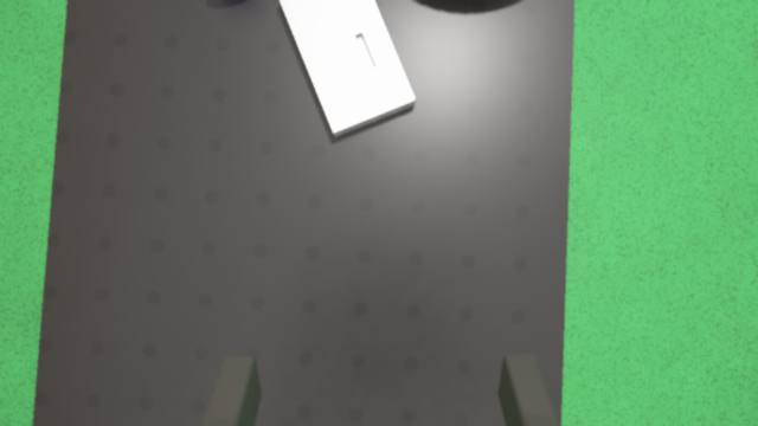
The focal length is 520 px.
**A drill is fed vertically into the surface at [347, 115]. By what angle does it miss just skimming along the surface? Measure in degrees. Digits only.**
90

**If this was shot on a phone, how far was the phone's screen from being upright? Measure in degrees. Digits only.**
87

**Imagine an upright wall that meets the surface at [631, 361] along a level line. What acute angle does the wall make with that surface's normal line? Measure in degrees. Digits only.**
0

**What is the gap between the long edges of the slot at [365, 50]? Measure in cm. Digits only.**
0.6

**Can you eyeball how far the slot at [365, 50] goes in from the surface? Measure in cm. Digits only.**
0.6

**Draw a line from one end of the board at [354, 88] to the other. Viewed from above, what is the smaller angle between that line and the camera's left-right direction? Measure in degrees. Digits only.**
68

